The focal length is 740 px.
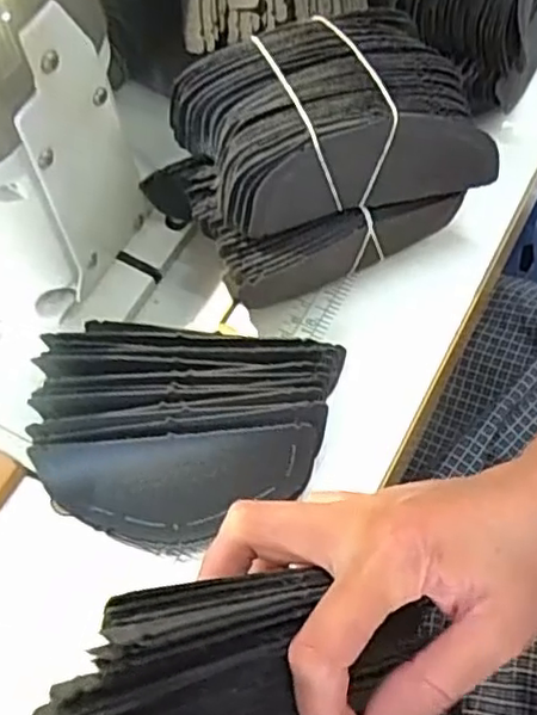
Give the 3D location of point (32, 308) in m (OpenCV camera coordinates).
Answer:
(-0.109, -0.022, 0.380)

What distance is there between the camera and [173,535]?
0.34 m

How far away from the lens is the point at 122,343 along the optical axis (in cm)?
34.9

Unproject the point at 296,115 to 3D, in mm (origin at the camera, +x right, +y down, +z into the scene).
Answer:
(14, -99, 310)

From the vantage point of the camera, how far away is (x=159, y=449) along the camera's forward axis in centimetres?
33.8

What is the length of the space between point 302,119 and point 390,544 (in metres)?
0.18

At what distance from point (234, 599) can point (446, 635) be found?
2.81 inches

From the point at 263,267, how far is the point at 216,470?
92mm

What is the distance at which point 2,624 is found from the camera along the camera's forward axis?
340 millimetres

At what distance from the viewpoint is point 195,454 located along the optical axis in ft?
1.10

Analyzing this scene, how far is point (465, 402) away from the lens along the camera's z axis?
1.836ft

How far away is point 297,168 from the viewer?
31.1 centimetres

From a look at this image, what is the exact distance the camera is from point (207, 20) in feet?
1.20

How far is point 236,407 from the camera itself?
334 millimetres

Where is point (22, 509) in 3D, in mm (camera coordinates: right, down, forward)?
(-109, 70, 360)
